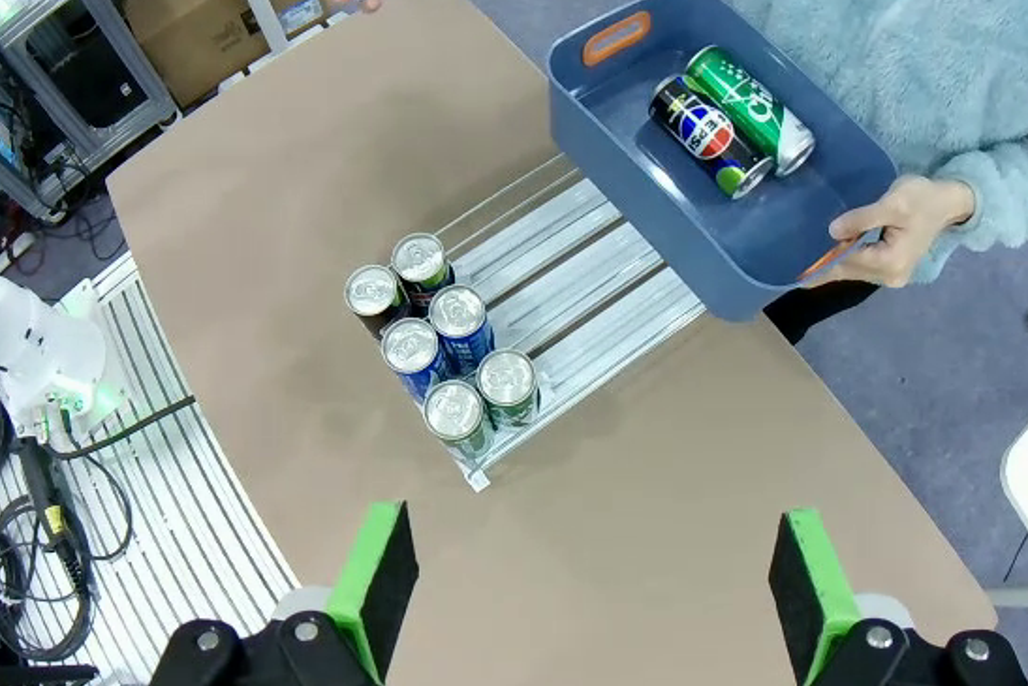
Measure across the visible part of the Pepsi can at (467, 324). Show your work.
Real size ~ 4.6 cm
Endpoints: (441, 339), (486, 315)
Size in the image = sqrt((486 - 441)**2 + (339 - 315)**2) = 51 px
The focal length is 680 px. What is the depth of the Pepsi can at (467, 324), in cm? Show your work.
Depth = focal length * real size / size in the image = 680 * 4.6 / 51 = 61.3 cm
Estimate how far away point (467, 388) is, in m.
0.580
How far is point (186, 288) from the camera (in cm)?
75.1
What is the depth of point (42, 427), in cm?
74.9
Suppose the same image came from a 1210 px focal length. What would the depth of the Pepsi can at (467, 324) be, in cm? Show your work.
Depth = focal length * real size / size in the image = 1210 * 4.6 / 51 = 109.1 cm
